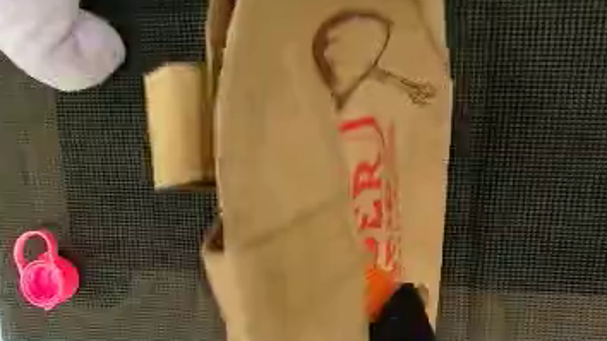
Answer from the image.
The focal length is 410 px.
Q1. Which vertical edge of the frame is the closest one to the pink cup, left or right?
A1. left

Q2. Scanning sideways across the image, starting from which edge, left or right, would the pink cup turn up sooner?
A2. left

